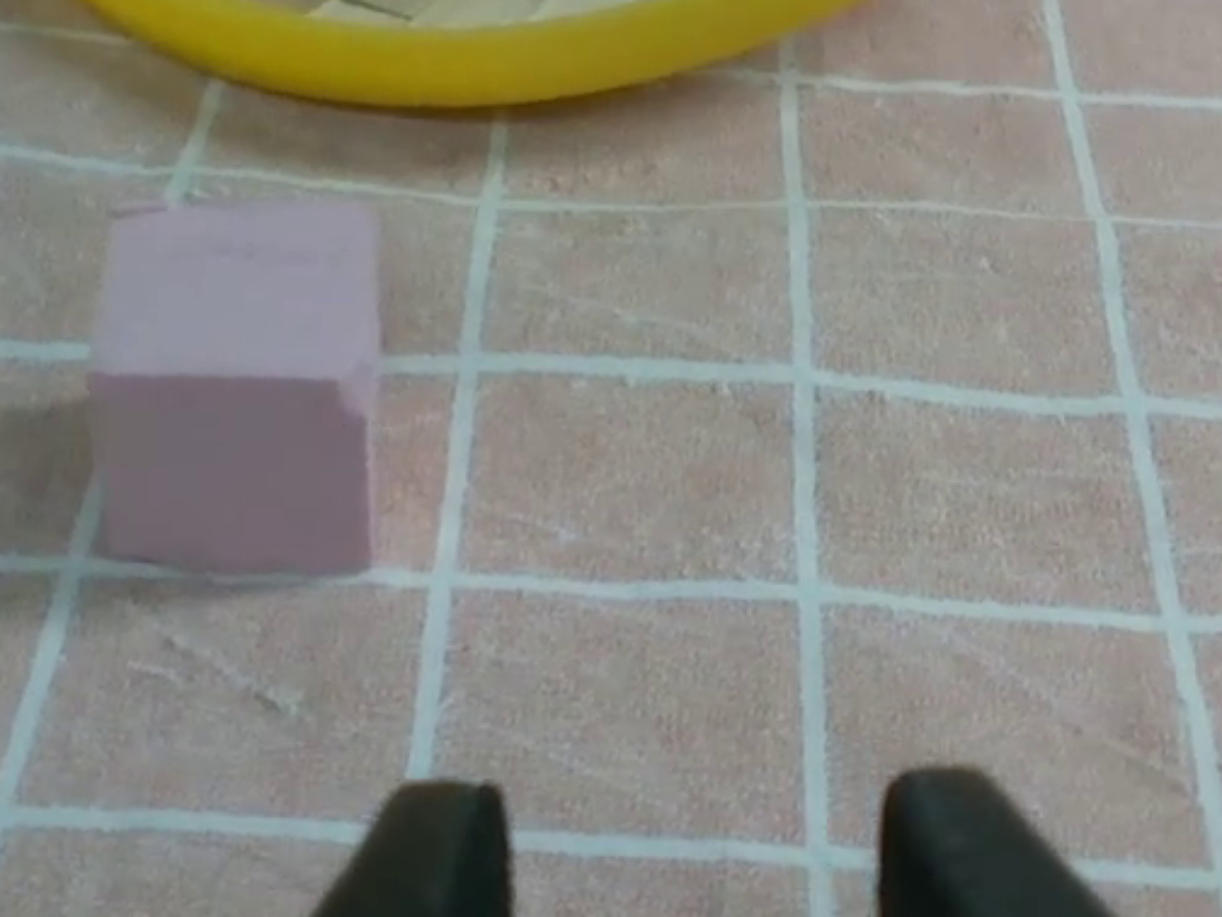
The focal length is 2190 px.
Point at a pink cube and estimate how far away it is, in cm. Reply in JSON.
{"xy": [236, 323], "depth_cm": 27.1}
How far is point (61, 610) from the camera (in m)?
0.282
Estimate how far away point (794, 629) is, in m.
0.284
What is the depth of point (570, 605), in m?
0.286
